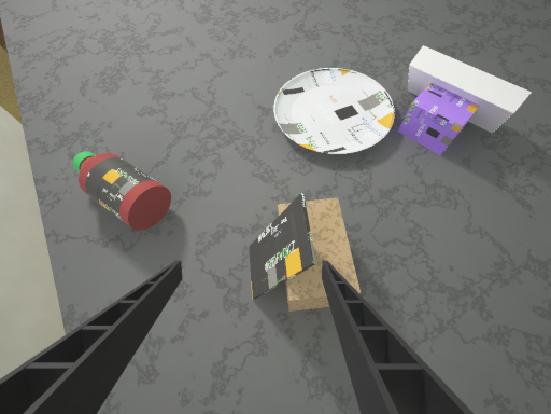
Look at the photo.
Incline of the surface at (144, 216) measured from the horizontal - 90°
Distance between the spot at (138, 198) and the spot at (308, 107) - 287 mm
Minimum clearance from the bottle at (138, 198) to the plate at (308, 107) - 178 mm
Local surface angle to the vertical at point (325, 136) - 90°
